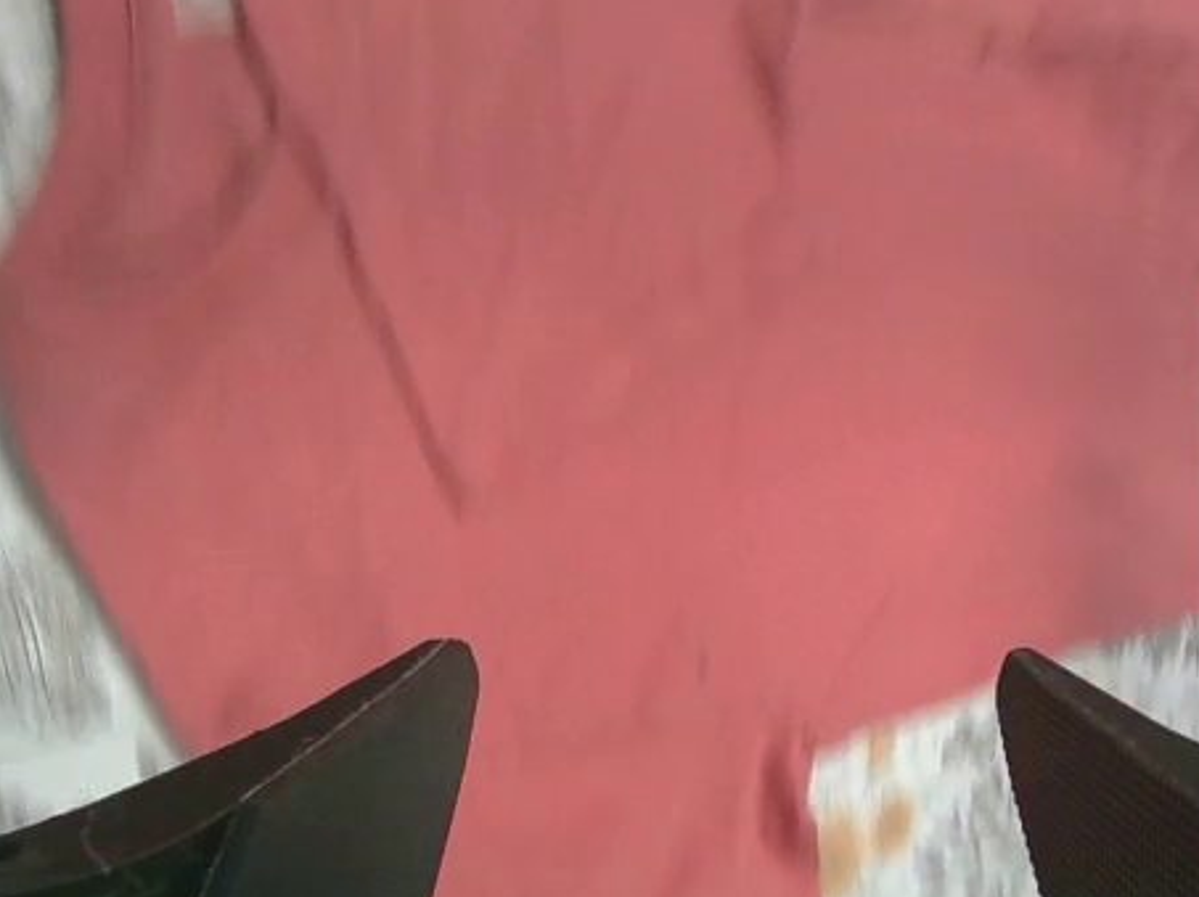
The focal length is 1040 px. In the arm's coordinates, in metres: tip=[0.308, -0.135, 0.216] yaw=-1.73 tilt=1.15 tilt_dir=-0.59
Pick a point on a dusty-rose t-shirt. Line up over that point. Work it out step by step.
Dusty-rose t-shirt: at (665, 297)
Where the gripper would land: (275, 653)
Offset right in the picture ≈ 0.122 m
Offset up in the picture ≈ 0.125 m
Picture right, in the arm's axes = (cos(yaw), sin(yaw)) = (cos(-1.73), sin(-1.73)) = (-0.159, -0.987)
Picture up, in the arm's axes = (-sin(yaw), cos(yaw)) = (0.987, -0.159)
Move = offset right · picture right + offset up · picture up = 0.122 · (-0.159, -0.987) + 0.125 · (0.987, -0.159) = (0.104, -0.140) m
New position = tip + move = (0.308, -0.135) + (0.104, -0.140) = (0.412, -0.275) m
Length of the move = √(0.104² + (-0.140)²) = 0.174 m
Lined up before moving (within 0.02 m)? 0.174 ≥ 0.02, so no
